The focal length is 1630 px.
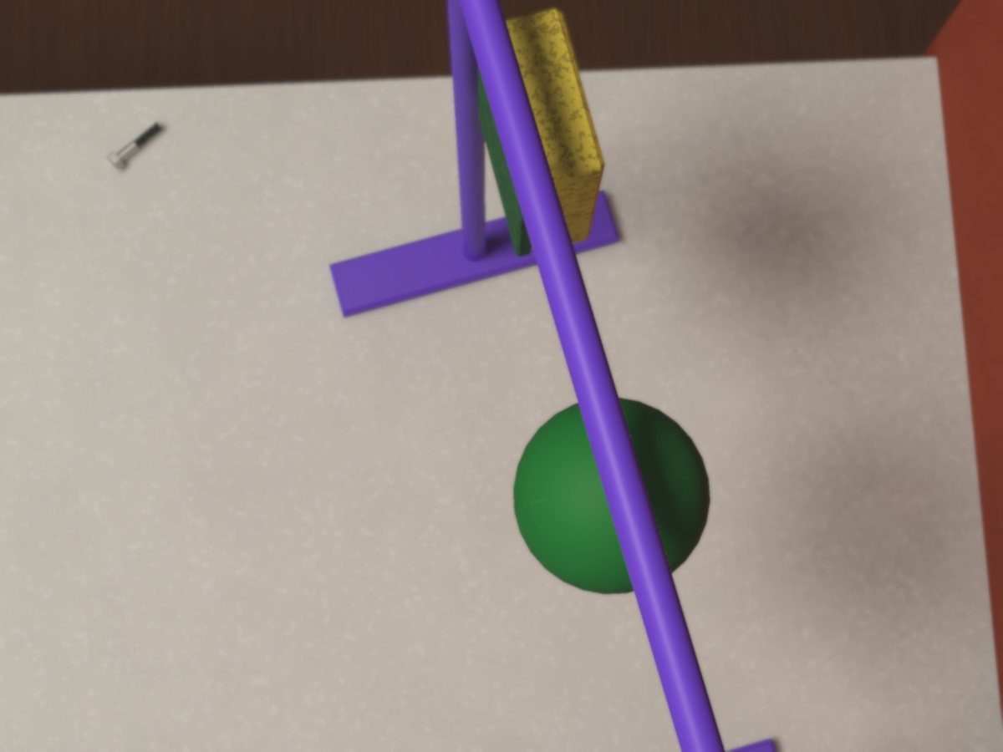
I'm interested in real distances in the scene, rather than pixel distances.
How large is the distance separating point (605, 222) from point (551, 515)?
40.8 cm

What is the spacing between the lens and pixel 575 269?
506 mm

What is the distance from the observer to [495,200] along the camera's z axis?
92.6 cm

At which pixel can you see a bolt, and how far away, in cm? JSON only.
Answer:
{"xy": [133, 146], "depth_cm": 92.2}

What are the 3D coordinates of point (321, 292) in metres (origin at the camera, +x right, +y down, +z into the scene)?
(-0.101, -0.047, 0.915)

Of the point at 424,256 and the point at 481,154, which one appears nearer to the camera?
the point at 481,154

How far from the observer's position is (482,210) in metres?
0.815

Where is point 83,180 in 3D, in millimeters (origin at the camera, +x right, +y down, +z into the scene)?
(-237, -111, 926)

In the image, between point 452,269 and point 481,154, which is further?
point 452,269

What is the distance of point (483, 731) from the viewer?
2.865ft

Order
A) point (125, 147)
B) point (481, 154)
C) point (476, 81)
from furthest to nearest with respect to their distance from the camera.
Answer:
1. point (125, 147)
2. point (481, 154)
3. point (476, 81)

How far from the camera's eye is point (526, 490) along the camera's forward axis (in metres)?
0.537

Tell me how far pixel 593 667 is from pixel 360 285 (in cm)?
24.5

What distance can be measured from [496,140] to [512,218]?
31 mm

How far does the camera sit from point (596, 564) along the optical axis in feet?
1.732

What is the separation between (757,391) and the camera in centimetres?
90.7

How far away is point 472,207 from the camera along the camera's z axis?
0.801 meters
